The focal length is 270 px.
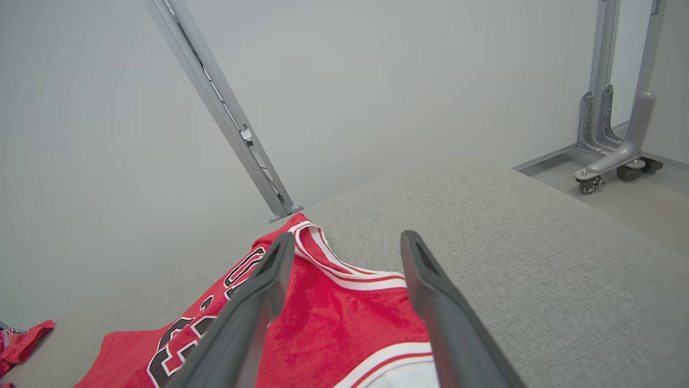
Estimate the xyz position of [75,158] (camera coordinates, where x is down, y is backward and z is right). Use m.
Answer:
(-0.137, -0.608, -0.645)

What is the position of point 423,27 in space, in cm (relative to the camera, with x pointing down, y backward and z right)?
(-43.8, -60.7, 18.4)

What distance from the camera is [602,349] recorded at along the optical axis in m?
0.173

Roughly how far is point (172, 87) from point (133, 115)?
114 millimetres

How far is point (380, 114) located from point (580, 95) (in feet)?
1.971

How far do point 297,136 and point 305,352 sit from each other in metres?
0.573

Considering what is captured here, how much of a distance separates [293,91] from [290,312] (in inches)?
21.71

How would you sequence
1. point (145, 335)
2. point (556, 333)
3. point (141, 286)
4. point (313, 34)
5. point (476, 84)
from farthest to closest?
point (476, 84) → point (313, 34) → point (141, 286) → point (145, 335) → point (556, 333)

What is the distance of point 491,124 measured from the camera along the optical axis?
75.1cm

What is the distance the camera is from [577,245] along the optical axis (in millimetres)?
244

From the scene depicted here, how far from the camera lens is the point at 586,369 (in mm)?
168

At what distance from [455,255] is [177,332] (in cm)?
29.6

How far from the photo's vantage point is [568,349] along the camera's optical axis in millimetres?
180

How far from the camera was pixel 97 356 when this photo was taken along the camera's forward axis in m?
0.330

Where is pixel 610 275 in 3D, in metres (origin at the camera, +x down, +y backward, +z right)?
(0.049, -0.211, 0.220)

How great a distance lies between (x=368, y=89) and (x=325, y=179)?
262mm

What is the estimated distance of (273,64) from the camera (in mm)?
600

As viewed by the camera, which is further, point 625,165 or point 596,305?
point 625,165

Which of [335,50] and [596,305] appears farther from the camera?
[335,50]

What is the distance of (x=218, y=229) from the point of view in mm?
768

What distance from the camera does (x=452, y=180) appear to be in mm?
402

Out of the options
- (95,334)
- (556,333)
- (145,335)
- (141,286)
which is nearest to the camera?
(556,333)

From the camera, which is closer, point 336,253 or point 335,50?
point 336,253
